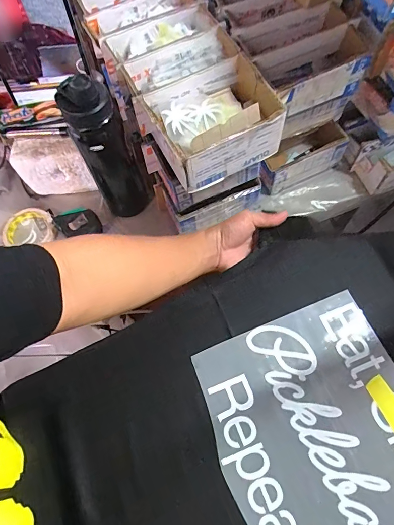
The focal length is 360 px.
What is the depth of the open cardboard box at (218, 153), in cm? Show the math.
Opposite edges: (159, 148), (275, 94)
True span ≈ 18.1 cm
Span in the image = √((275 − 159)² + (148 − 94)²) = 128 px
Distance from the camera = focal length × true span ÷ span in the image = 360 × 18.1 ÷ 128 = 50.9 cm
